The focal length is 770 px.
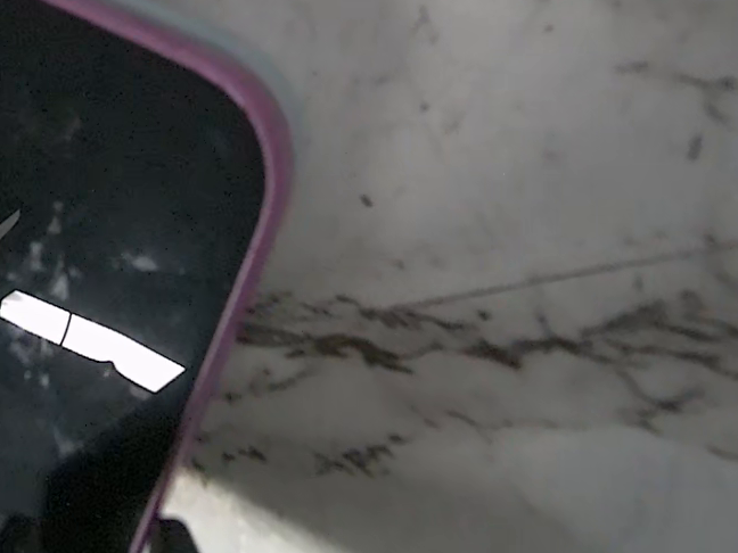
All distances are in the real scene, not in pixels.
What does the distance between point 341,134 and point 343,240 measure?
13 mm

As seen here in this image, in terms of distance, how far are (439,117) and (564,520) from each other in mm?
47

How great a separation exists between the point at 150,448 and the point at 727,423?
6.3cm

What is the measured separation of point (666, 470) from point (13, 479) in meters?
0.078

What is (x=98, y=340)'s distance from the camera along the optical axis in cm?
9.2

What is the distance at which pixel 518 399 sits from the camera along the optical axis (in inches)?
4.15

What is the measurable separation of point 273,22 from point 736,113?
0.048m

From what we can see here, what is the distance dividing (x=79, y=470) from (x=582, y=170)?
0.069 meters

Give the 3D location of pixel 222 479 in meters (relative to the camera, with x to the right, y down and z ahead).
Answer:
(-0.021, 0.026, 0.112)

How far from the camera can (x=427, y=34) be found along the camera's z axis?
9.3cm

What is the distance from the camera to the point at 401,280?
10.2 cm

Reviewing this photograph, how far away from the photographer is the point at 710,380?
10.3 centimetres

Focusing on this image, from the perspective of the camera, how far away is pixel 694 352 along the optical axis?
102 millimetres

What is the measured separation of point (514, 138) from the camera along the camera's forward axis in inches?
3.78

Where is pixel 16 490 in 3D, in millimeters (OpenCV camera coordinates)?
(-47, 28, 101)

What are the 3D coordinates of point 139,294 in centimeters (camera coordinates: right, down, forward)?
(-2.7, 0.2, 8.9)

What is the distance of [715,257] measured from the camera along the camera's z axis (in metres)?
0.099

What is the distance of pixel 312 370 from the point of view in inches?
4.18
